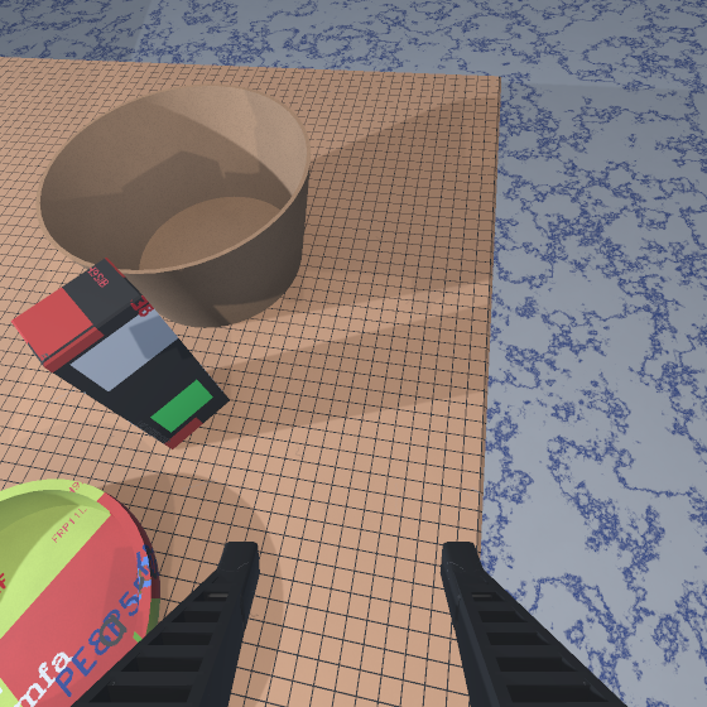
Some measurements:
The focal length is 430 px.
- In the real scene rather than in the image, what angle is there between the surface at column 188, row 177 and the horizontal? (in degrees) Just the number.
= 77
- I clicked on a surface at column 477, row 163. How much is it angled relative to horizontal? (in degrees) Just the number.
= 0
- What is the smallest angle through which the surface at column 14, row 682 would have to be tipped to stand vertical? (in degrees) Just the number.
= 90
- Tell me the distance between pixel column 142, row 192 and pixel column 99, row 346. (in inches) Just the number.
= 6.7
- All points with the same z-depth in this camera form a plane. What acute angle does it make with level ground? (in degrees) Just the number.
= 28
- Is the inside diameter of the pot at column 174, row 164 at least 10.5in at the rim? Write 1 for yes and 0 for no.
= 0
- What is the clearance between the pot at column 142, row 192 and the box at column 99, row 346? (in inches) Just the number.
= 0.5
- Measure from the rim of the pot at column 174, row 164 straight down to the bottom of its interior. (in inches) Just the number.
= 2.7
